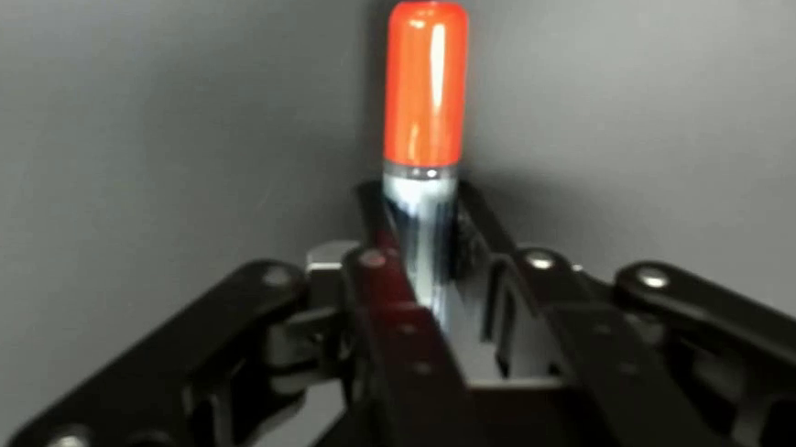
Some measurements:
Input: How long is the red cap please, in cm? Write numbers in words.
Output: Four centimetres
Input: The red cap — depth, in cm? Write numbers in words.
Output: Fifteen centimetres
